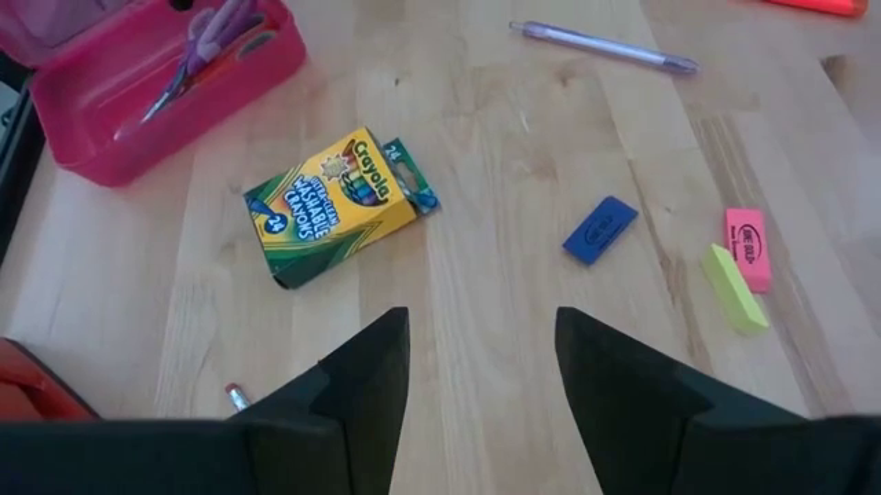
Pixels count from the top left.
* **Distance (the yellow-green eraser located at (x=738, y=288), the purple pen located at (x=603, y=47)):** 7.8 inches
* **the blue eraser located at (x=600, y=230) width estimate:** 0.8 inches
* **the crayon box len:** 4.5 inches
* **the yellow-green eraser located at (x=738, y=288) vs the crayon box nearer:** the yellow-green eraser
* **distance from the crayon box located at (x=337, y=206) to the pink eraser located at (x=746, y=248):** 9.4 inches
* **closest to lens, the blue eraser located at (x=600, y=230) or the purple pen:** the blue eraser
